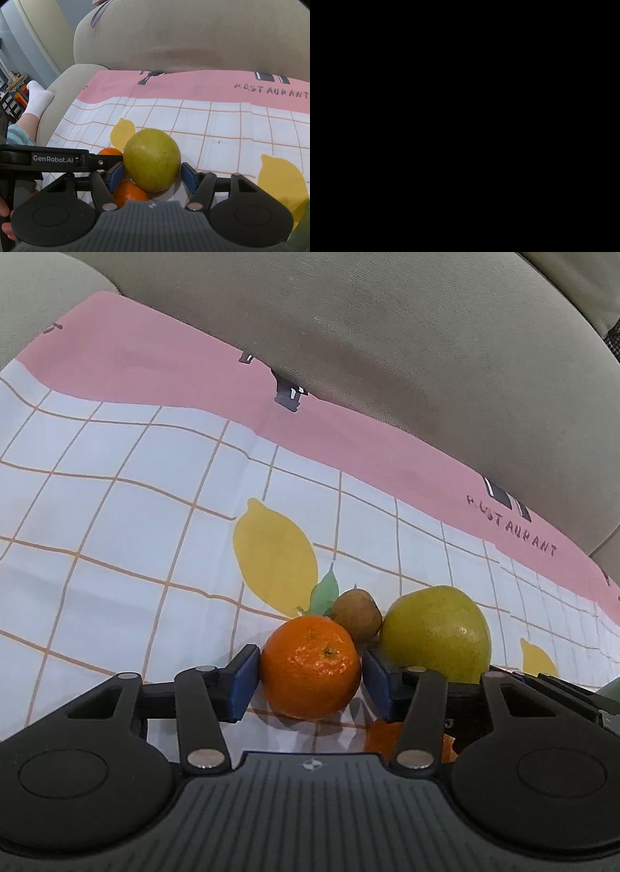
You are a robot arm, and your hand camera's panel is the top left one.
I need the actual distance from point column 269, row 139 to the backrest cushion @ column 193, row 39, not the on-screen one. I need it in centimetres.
26.2 centimetres
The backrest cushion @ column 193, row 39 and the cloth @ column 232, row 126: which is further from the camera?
the backrest cushion
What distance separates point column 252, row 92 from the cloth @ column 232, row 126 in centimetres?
9.3 centimetres
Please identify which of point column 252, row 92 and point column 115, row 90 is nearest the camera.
point column 252, row 92
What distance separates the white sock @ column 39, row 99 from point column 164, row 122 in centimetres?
40.5 centimetres
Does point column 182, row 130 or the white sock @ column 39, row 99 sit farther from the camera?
the white sock @ column 39, row 99
